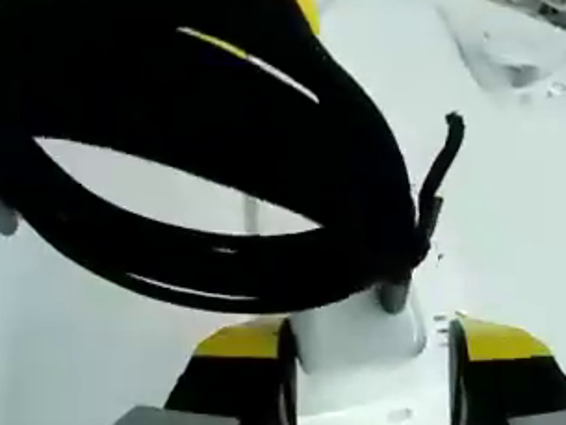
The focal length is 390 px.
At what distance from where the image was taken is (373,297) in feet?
0.339

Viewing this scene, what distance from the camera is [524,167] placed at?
27.6 cm

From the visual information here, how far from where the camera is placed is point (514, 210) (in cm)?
24.5

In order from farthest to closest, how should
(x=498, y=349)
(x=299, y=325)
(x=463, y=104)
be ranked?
1. (x=463, y=104)
2. (x=299, y=325)
3. (x=498, y=349)

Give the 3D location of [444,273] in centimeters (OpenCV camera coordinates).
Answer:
(8.9, 3.7, 20.8)

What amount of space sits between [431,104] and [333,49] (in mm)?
103

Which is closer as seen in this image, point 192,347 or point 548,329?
point 192,347

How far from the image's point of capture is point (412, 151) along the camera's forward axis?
0.869ft

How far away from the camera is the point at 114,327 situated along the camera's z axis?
0.167m

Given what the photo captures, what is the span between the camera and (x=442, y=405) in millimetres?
162

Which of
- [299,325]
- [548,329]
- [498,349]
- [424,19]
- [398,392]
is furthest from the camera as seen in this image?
[424,19]

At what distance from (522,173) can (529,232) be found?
6.2cm

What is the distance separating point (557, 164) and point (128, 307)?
13.68 inches

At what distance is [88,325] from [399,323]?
0.141 meters

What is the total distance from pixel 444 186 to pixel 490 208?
37 mm

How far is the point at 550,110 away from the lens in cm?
34.6

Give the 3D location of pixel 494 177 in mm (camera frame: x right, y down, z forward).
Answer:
(157, -24, 263)

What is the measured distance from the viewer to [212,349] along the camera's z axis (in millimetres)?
100

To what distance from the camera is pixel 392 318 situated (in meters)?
0.102

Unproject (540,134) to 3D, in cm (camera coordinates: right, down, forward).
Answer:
(24.4, -7.0, 31.1)

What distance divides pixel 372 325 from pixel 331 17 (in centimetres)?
35.6

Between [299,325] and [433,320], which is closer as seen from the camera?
[299,325]

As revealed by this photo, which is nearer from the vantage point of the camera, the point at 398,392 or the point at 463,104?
the point at 398,392
